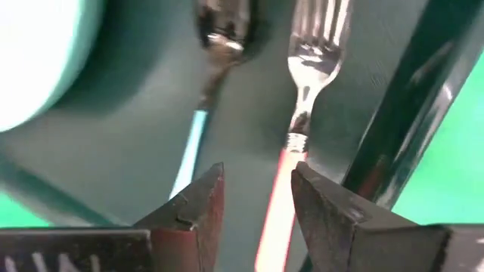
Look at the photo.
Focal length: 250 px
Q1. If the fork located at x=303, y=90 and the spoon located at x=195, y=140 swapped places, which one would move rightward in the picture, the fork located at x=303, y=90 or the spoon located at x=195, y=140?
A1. the spoon

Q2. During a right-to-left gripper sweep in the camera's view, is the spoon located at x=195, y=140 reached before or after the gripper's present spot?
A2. after

